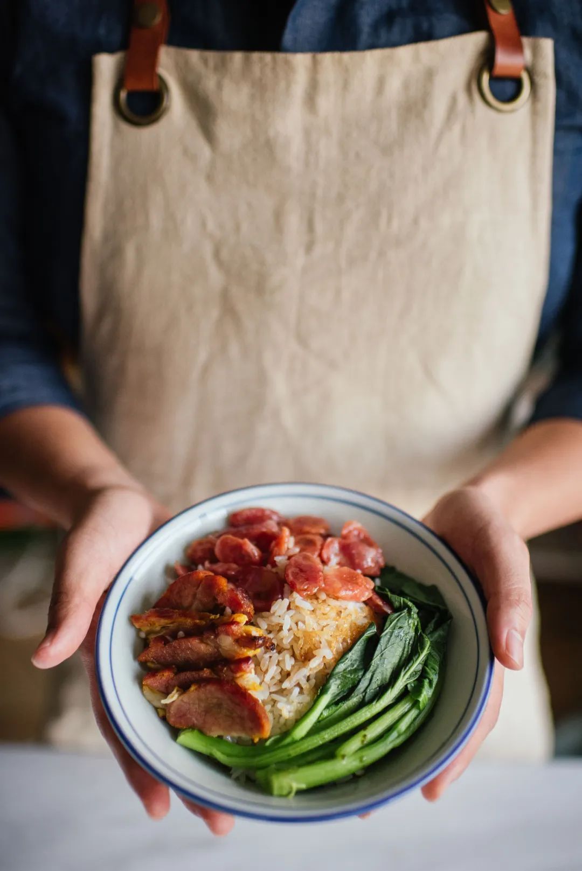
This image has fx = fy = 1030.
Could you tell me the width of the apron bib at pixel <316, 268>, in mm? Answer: ~375mm
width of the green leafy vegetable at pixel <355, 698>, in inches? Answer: ~2.0in
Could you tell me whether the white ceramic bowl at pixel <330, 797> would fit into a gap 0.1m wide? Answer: nope
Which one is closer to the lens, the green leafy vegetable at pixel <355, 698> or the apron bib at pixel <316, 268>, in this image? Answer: the green leafy vegetable
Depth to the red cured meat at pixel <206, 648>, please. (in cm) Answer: ~52.2cm
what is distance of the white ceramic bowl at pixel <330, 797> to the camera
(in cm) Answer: ~48.6cm
